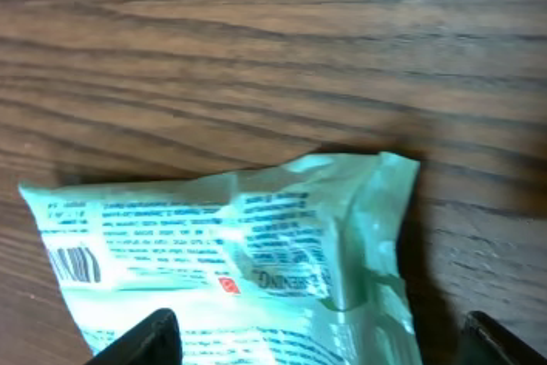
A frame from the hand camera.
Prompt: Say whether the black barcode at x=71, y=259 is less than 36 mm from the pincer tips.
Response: no

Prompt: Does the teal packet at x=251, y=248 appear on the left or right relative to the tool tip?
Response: left

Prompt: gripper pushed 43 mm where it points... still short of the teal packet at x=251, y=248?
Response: no

